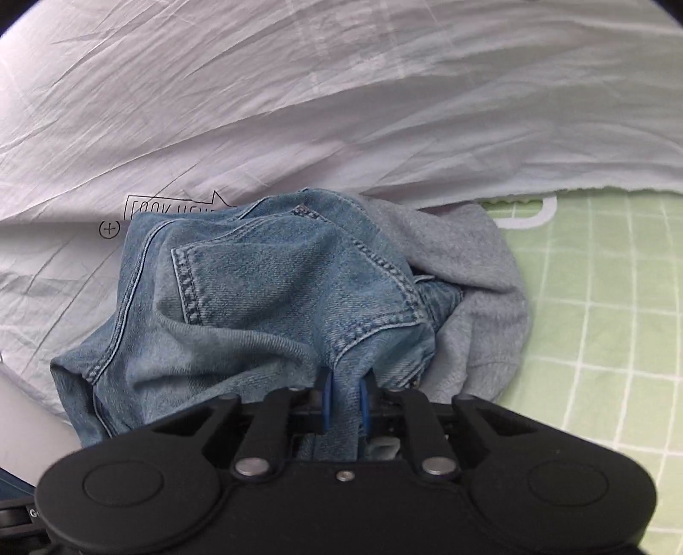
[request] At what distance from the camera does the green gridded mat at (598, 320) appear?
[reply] About 16.6 cm.
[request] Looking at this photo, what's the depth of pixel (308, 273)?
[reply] About 17.2 cm.
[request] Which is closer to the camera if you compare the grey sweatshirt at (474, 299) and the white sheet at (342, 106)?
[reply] The grey sweatshirt.
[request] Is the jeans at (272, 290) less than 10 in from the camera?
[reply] Yes.
